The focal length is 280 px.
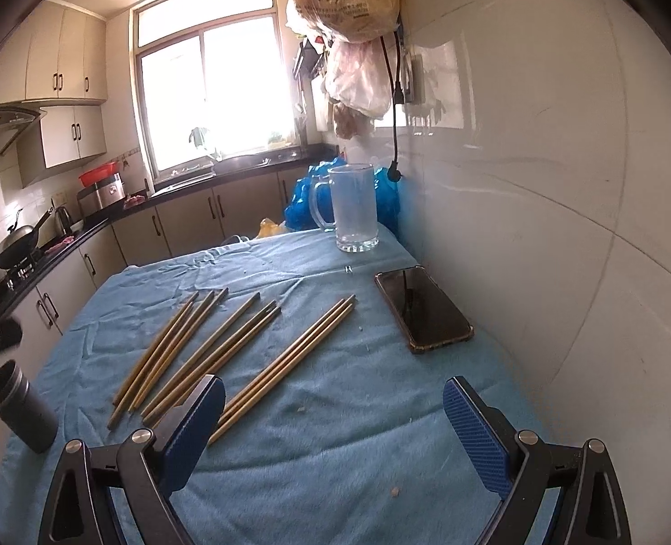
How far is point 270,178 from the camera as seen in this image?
1.39m

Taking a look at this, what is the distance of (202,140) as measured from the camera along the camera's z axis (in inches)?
59.09

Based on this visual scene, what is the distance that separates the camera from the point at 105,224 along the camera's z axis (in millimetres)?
1197

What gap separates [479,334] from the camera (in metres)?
0.28

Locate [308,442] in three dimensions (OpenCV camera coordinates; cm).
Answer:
(-2.2, 13.8, 19.6)

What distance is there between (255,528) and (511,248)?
17.19 inches

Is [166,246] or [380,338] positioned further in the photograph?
[166,246]

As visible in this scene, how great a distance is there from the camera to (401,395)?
0.751 ft

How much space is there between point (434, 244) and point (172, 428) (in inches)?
23.51

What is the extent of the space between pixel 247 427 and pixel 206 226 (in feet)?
4.74

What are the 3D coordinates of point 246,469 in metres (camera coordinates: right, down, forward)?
(-0.073, 0.156, 0.173)

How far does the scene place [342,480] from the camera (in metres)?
0.16

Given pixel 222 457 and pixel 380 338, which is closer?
pixel 222 457

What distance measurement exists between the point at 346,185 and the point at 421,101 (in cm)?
26.5

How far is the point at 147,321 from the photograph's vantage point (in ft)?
1.20

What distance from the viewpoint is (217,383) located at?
3.86 inches

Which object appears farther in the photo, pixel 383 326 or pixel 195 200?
pixel 195 200

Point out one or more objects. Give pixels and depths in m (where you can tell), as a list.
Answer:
- glossy black phone [422,308]: 0.324 m
- chopsticks [230,348]: 0.306 m
- cup [20,409]
- clear glass mug [352,207]
